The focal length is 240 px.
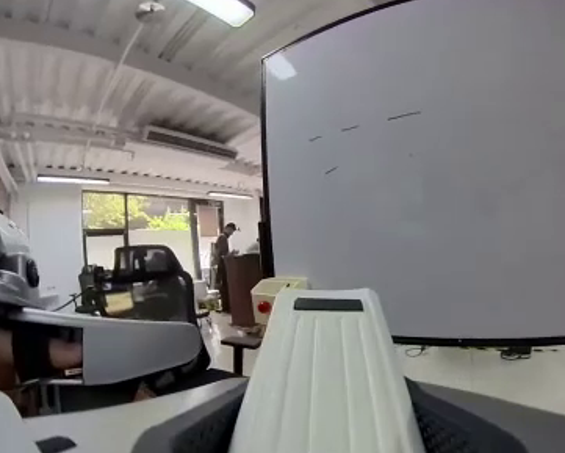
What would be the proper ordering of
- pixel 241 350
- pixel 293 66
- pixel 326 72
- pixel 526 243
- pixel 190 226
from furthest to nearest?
pixel 190 226 > pixel 241 350 > pixel 293 66 > pixel 326 72 > pixel 526 243

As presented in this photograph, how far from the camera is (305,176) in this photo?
0.619 m

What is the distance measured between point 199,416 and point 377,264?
489mm

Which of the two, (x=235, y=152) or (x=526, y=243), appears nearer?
(x=526, y=243)

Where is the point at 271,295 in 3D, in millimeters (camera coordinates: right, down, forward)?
(-28, 157, 531)

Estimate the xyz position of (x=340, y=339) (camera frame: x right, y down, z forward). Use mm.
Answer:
(21, 42, 80)

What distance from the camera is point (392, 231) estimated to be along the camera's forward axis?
472mm

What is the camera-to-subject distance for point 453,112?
395 millimetres

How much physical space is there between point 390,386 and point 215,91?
9.594 ft

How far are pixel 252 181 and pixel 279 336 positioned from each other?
455.5 cm

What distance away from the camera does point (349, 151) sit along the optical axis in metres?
0.542

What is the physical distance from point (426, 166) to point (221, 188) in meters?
4.650

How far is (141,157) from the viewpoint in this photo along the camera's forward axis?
127.61 inches

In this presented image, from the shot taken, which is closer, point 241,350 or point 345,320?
point 345,320

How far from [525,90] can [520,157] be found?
155 millimetres

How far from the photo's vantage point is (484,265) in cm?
34.8

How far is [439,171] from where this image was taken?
1.358 ft

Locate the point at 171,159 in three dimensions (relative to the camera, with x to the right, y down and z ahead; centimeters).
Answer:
(-167.0, -101.1, 345.9)

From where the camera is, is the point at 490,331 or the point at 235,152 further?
the point at 235,152

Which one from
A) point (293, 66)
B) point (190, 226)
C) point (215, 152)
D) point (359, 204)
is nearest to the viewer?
point (359, 204)

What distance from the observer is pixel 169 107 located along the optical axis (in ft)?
8.777

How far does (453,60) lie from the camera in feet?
1.282

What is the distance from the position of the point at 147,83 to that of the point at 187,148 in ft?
3.665
